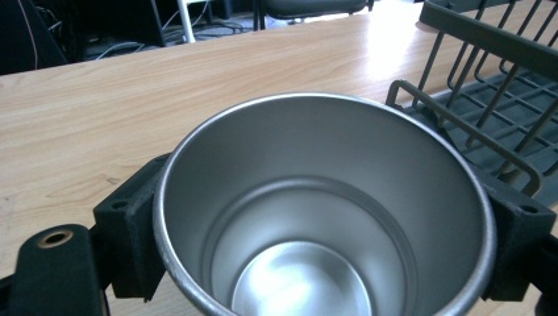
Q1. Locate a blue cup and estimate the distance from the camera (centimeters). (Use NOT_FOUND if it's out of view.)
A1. NOT_FOUND

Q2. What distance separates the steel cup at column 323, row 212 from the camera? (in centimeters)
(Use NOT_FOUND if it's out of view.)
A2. 10.1 cm

